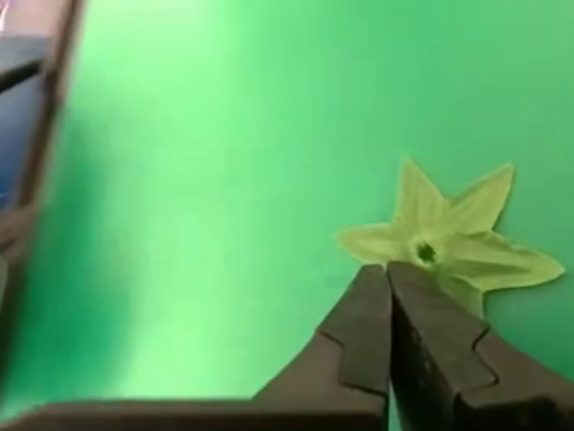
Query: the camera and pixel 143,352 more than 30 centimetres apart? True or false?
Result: False.
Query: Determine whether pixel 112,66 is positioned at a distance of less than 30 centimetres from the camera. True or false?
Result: True.
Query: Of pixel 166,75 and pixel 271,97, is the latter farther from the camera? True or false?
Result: False.
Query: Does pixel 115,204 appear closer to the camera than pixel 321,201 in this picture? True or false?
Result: False.
